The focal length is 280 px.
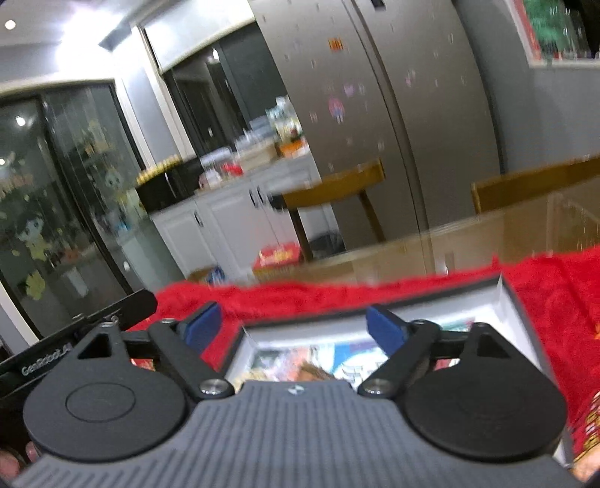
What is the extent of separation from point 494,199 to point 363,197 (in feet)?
1.958

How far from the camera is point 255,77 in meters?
1.867

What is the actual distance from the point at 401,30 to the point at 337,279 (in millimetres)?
1177

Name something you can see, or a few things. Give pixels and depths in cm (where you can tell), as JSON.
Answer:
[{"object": "shallow box", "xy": [503, 300], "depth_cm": 23.0}, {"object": "red blanket", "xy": [555, 285]}, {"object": "glass counter", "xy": [469, 240]}]

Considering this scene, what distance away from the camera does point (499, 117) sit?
1027 millimetres

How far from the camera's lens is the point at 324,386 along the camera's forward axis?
0.186 ft

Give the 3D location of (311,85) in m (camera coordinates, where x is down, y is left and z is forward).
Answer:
(-0.686, -0.065, 1.119)

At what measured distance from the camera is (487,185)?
1.573 feet

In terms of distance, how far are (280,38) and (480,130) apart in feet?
3.389

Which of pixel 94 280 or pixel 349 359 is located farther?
pixel 94 280

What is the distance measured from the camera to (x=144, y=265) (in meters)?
2.042

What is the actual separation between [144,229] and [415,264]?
227.5cm

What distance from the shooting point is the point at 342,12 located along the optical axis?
93.3cm

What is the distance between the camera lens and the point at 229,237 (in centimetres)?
196.1

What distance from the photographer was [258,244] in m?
1.958

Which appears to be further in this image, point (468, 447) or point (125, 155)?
point (125, 155)

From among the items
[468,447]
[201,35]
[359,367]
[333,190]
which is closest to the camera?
[468,447]

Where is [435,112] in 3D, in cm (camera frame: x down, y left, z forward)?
(-57.8, -63.4, 107.8)
